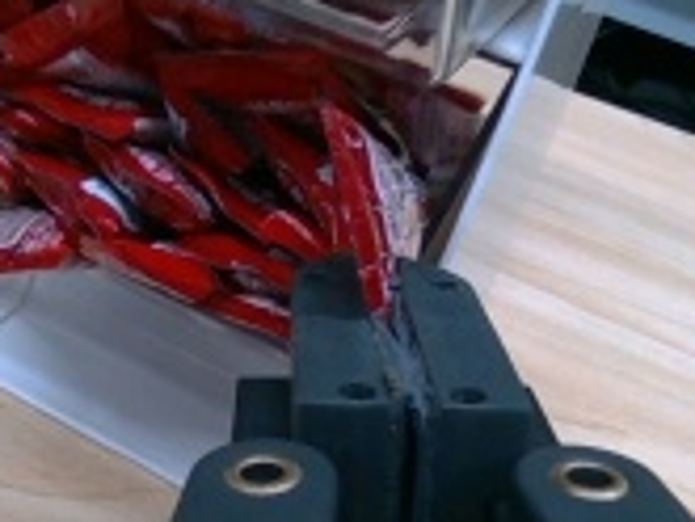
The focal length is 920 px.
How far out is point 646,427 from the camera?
0.954 feet

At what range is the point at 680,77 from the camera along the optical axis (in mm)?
2051

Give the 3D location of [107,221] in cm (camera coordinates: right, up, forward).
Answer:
(-4.3, 0.7, 16.3)

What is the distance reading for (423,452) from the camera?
0.263 feet

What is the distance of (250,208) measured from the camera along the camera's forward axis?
174 mm

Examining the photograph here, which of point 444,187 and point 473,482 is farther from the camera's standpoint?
point 444,187

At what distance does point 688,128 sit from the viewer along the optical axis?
6.867 feet

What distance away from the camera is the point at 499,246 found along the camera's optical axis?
354 millimetres

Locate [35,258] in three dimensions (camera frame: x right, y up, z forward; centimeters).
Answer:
(-5.2, 0.0, 15.1)

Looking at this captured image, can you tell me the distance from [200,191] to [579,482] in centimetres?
11.4

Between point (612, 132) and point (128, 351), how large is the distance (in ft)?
0.936

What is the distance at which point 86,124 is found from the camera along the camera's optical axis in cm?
16.4

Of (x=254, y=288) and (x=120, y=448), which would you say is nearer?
(x=254, y=288)

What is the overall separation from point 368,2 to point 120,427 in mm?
143

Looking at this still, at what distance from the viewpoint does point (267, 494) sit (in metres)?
0.069

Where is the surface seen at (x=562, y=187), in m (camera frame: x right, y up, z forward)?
(0.091, 0.031, 0.400)

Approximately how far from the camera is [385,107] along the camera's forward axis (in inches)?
6.59

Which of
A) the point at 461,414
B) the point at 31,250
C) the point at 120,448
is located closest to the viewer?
the point at 461,414

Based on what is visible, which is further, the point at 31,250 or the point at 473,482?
the point at 31,250

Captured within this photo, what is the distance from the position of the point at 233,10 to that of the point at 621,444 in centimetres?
19.1

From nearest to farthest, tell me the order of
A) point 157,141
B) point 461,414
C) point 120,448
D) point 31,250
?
1. point 461,414
2. point 31,250
3. point 157,141
4. point 120,448

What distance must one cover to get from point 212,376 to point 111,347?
0.031m

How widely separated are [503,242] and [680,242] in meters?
0.082
